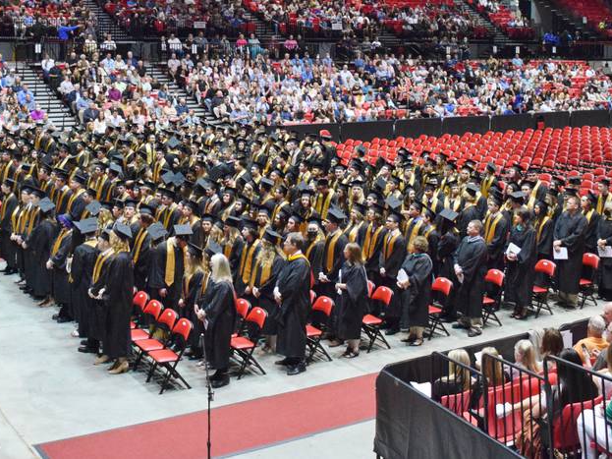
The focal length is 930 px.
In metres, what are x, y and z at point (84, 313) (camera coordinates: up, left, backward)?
(-1.00, 2.65, -11.13)

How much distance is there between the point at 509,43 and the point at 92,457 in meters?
37.3

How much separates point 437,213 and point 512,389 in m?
7.37

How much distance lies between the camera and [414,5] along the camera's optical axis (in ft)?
140

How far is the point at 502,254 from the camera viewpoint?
514 inches

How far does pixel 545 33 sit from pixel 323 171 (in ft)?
93.6

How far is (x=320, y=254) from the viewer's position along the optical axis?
12.1 metres

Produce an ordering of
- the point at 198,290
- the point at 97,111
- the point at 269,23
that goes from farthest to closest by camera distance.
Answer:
the point at 269,23
the point at 97,111
the point at 198,290

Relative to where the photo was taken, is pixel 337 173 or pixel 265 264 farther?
pixel 337 173

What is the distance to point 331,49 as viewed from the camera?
36377mm

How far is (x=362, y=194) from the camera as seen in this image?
50.5 ft

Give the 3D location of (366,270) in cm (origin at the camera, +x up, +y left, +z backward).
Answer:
(-55, -81, -1241)

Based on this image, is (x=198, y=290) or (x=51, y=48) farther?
(x=51, y=48)

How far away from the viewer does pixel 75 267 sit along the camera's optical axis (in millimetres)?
11319

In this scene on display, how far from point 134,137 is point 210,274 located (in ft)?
39.1

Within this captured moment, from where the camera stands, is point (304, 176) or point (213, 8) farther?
point (213, 8)

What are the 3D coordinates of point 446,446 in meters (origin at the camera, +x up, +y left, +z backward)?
(-1.63, -1.06, -7.05)

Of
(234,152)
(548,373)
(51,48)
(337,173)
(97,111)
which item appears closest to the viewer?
(548,373)

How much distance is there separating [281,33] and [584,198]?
23923mm

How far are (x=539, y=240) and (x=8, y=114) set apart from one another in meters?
16.2

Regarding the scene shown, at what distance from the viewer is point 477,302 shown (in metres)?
12.1

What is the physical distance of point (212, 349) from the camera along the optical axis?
1012 centimetres

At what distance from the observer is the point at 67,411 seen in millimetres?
9313
